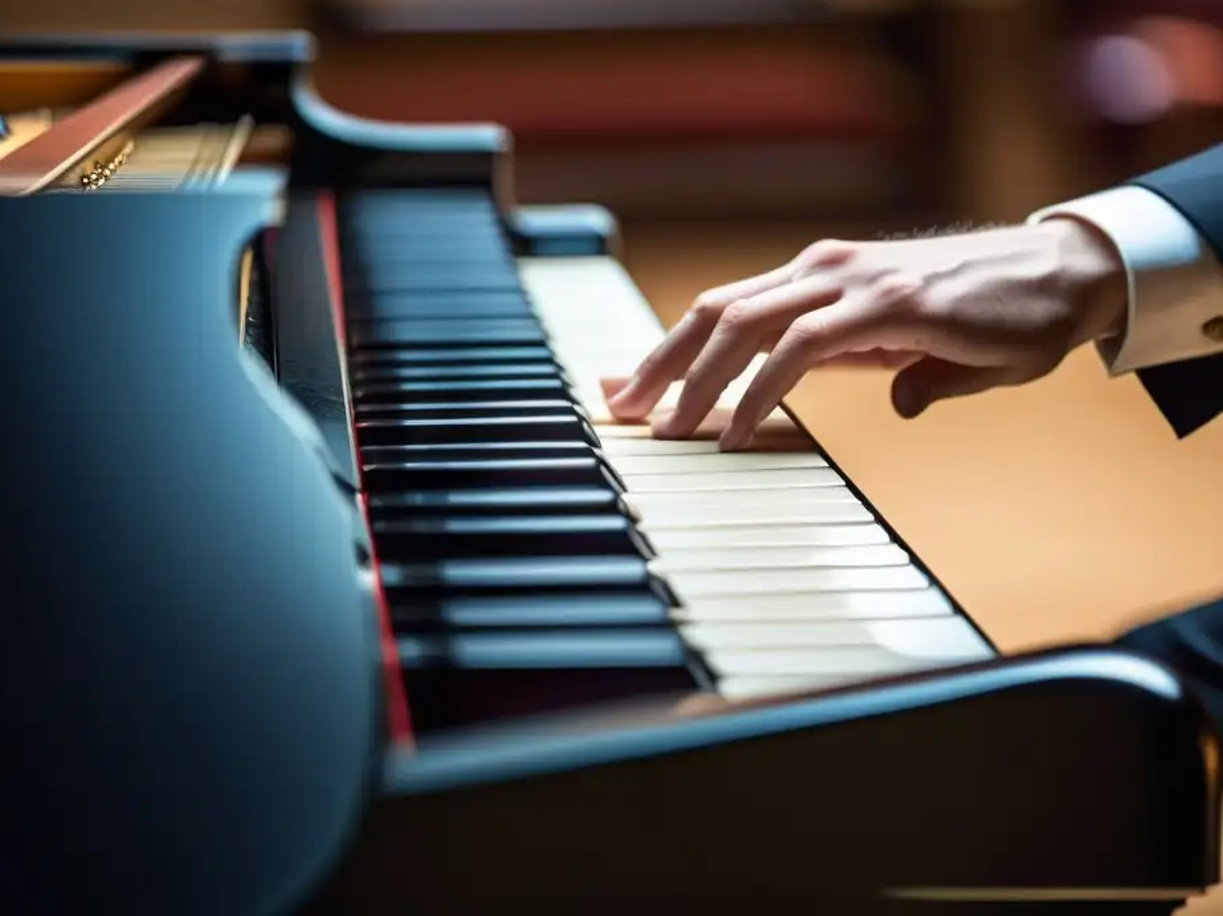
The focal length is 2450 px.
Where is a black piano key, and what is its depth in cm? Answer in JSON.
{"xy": [539, 672], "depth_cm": 66.9}
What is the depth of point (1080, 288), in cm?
89.8
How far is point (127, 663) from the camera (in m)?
0.62
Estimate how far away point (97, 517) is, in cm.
61.9
